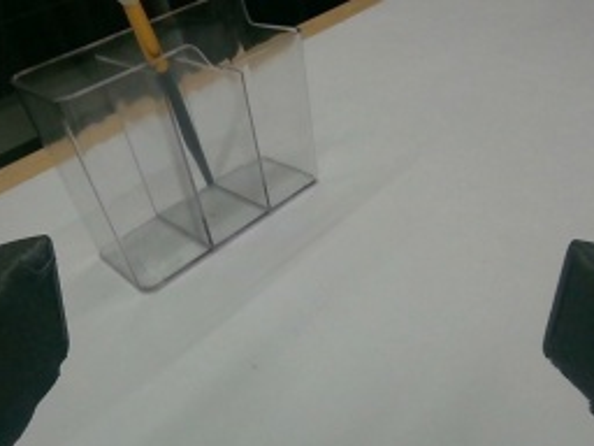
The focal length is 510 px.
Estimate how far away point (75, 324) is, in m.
0.245
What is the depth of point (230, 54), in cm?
27.9
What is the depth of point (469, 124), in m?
0.324
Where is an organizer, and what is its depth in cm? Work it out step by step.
Location: (168, 191)
Opposite edges: (69, 190), (305, 71)
Span in pixels = √((305 − 69)² + (190 − 71)²) = 264 px
Real span ≈ 13.1 cm
Depth = focal length × real span / span in pixels = 510 × 13.1 / 264 = 25.3 cm
